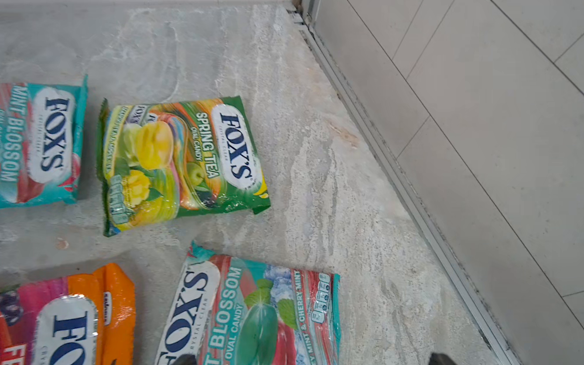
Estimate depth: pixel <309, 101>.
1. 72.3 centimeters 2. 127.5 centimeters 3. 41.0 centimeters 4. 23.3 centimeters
3
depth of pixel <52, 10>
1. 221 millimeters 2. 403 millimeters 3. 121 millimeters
2
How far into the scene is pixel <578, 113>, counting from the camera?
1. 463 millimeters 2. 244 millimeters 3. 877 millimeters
2
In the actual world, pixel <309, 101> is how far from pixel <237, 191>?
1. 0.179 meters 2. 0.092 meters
1
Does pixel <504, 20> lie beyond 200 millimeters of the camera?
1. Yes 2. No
1
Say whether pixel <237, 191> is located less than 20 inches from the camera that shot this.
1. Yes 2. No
1
